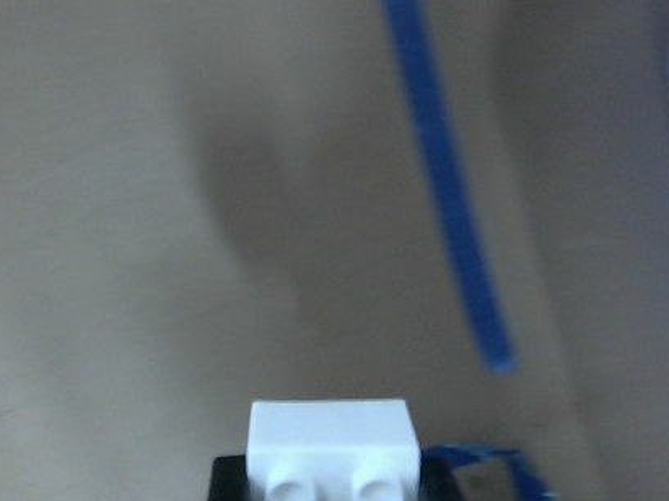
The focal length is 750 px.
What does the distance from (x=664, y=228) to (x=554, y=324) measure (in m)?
0.042

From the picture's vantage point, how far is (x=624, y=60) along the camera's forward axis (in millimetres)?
214

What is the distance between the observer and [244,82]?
0.211 metres

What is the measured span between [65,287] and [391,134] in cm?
10.8

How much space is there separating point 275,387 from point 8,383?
8.5 centimetres

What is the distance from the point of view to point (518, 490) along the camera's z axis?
25.0 centimetres

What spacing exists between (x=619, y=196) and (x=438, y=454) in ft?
0.318

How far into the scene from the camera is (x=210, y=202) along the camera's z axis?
22.1 centimetres

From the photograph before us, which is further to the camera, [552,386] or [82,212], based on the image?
[552,386]

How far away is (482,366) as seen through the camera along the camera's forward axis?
0.238 m

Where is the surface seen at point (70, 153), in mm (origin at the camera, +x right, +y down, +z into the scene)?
(-77, -28, 215)

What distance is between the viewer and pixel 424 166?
0.220 metres

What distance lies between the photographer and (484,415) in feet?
0.796

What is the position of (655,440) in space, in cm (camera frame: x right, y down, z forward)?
(10.0, 5.9, 24.7)

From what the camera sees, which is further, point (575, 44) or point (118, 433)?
point (118, 433)

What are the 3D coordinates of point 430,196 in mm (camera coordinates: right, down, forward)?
(28, -16, 223)

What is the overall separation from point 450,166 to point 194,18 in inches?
3.30

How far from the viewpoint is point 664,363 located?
0.240 metres

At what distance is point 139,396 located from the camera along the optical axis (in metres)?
0.237

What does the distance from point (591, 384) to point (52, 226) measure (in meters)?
0.172

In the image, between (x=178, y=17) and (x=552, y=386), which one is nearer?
(x=178, y=17)
